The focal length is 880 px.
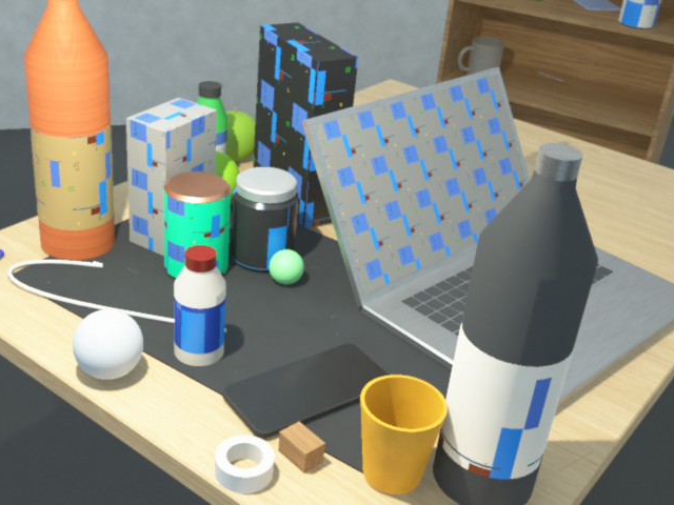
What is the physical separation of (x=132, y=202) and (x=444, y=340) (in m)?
0.402

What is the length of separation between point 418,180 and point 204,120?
10.28 inches

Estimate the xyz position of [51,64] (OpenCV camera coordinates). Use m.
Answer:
(-0.296, -0.195, 0.900)

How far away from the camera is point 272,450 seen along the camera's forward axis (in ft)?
2.472

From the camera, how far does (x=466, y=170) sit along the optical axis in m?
1.104

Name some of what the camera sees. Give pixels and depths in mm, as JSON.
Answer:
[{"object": "laptop", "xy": [433, 214], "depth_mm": 1058}, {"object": "can", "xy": [196, 218], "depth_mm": 952}, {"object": "phone", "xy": [302, 389], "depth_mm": 841}]

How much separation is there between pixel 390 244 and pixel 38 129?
410 millimetres

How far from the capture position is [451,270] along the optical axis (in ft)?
3.457

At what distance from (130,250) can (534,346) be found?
56.0 centimetres

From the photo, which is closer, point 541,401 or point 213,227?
point 541,401

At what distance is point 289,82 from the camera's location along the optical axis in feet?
3.587

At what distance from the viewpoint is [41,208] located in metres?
0.997

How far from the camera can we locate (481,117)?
1134mm

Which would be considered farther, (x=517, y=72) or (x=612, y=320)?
(x=517, y=72)

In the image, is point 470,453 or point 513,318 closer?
point 513,318

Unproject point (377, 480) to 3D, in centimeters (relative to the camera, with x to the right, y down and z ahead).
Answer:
(3.4, 19.2, 74.2)

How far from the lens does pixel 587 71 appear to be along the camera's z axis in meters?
2.206

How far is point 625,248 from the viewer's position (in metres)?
1.174
